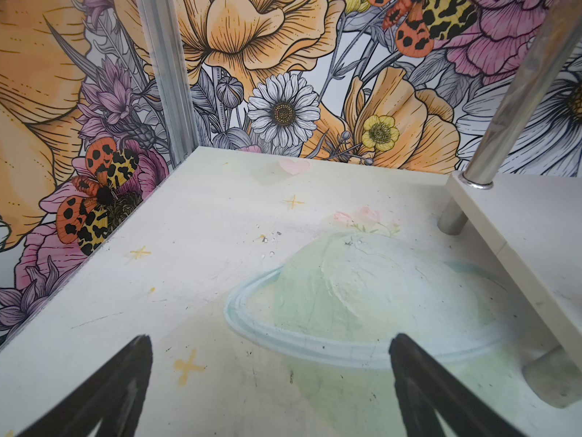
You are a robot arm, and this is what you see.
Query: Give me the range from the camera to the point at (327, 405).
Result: Around 17.6 cm.
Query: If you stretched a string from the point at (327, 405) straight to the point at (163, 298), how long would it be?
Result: Around 16.2 cm.
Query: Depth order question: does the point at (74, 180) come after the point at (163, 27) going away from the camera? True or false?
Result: False.
